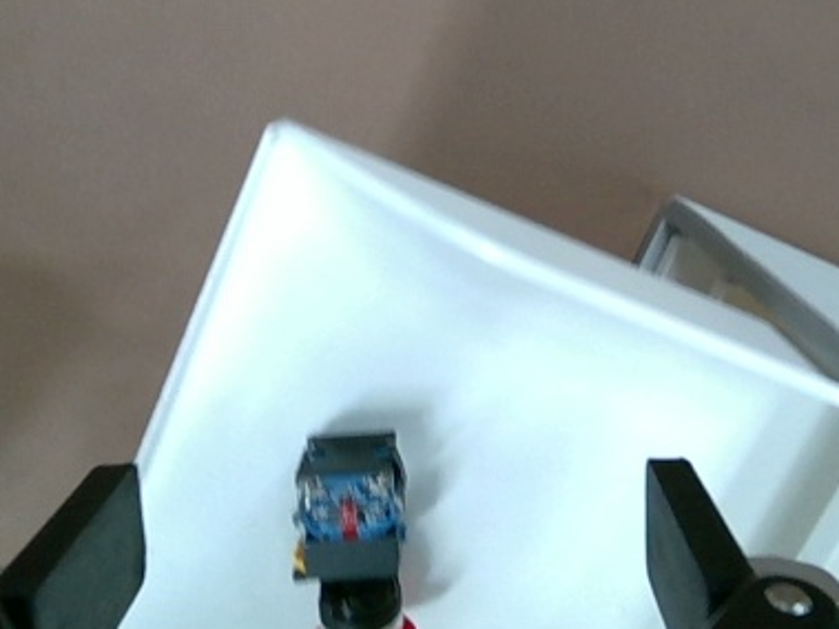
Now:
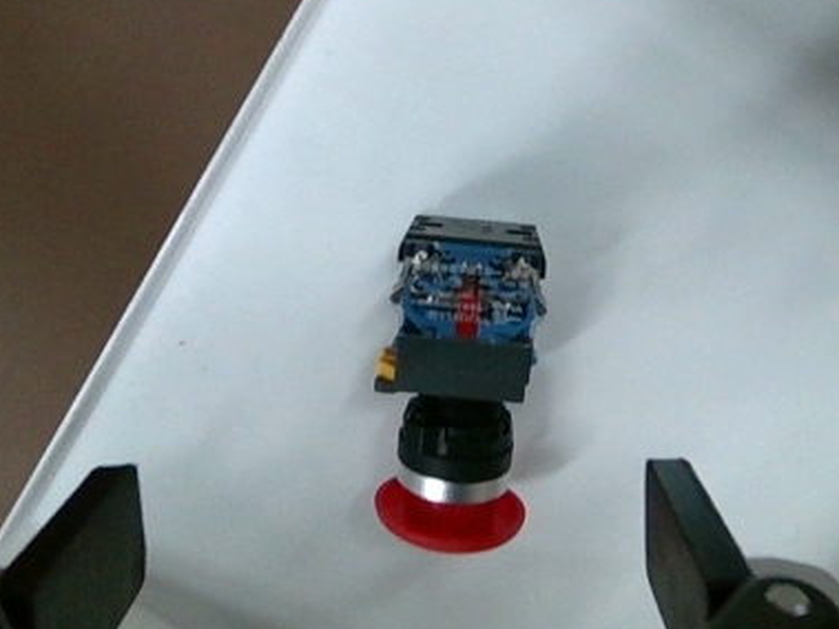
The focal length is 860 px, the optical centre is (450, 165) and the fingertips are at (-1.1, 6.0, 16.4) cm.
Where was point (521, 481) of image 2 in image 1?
[416, 606]
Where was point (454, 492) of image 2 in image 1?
out of view
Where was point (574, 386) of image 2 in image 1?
[443, 535]
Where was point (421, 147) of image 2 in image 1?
[300, 392]
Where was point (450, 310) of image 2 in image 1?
[335, 520]
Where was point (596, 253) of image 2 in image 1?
[441, 444]
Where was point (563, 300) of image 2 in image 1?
[422, 480]
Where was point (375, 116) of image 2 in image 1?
[261, 377]
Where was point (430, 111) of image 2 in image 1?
[301, 366]
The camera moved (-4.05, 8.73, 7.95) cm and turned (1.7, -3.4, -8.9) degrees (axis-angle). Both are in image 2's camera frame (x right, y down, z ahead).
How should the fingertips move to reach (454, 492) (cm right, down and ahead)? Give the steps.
In image 1: out of view, so can't triangulate
Estimated depth ~ 21.2 cm
Right of the camera = (x - centre x) * depth / focal length = (454 - 450) * 21.2 / 860 = 0.1 cm
Down from the camera = (y - centre y) * depth / focal length = (492 - 165) * 21.2 / 860 = 8.1 cm
Offset = (right, down, depth) - fingertips = (0.1, 8.1, 21.2) - (-1.1, 6.0, 16.4) = (1.2, 2.1, 4.8) cm
If I closed now, would that point be between the fingertips? no
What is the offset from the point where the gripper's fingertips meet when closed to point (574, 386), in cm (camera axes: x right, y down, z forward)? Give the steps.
In image 1: (443, 535)
Lens distortion: small
Corrected for the turn = (443, 535) rotated by (-1.7, 3.4, 8.9) degrees = (434, 564)
Disparity in y = 564 - 386 = 178 px
Pixels from centre = 564 - 165 = 399 px
Depth = (focal length * move down - pixels from centre * move ahead) / disparity = (860 * 8.73 - 399 * 7.95) / 178 = (7507.8 - 3172.05) / 178 = 4335.75 / 178 = 24.4 cm
Right of the camera = (x - centre x) * depth / focal length = (574 - 450) * 24.4 / 860 = 3.5 cm
Down from the camera = (y - centre y) * depth / focal length = (386 - 165) * 24.4 / 860 = 6.3 cm
Offset = (right, down, depth) - fingertips = (3.5, 6.3, 24.4) - (-1.1, 6.0, 16.4) = (4.6, 0.3, 8.0) cm
If I closed now, would that point be between the fingertips? no
